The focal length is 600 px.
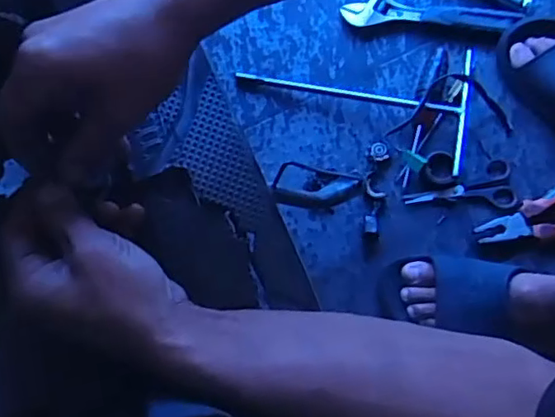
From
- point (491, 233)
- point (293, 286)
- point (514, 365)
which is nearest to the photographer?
point (514, 365)

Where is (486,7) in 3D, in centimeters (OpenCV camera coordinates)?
(27.8, -26.6, 79.2)

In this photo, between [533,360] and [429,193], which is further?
[429,193]

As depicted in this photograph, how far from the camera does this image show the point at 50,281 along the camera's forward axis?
33.4 cm

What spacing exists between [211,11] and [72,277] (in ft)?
0.56

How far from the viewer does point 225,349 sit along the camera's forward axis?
0.34 m

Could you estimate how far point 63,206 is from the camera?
0.35 m

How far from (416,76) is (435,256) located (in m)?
0.24

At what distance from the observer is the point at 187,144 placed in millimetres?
420

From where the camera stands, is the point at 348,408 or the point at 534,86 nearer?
the point at 348,408

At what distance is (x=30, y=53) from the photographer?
31.3cm

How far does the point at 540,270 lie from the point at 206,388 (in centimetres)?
51.1

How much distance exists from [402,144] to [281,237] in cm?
37.2

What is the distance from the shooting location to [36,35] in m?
0.32

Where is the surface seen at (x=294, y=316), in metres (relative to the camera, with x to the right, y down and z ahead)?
(0.011, 0.068, 0.376)

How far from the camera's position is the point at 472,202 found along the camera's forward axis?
28.71 inches

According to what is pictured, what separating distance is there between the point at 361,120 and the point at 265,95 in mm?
129

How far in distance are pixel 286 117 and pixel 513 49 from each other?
0.30 meters

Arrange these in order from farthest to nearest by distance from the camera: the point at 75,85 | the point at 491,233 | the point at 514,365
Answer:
1. the point at 491,233
2. the point at 514,365
3. the point at 75,85

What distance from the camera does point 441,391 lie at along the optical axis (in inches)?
13.50

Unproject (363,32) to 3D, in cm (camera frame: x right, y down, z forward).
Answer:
(11.5, -23.6, 80.1)

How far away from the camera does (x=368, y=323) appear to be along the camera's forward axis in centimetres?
38.3

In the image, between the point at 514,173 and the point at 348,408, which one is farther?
the point at 514,173
